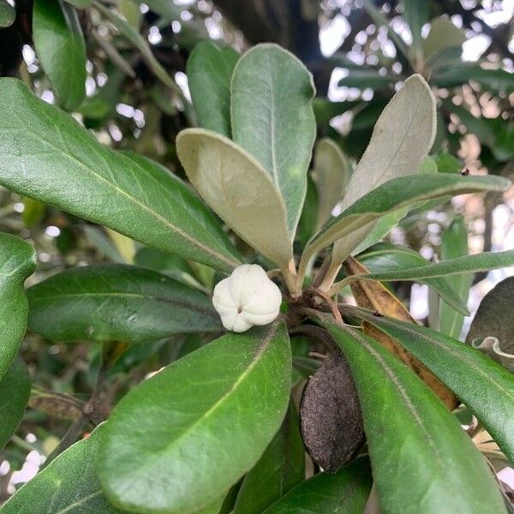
lens-to-green leaf at 400,200 distance ... 18 cm.
lens-to-dark brown seed pod distance ... 21 cm.
lens-to-white seed capsule at 247,298 distance ... 21 cm.
the dark brown seed pod tip-to-tip length ... 3 cm.
the green leaf at 400,200 physical width ... 2 cm.
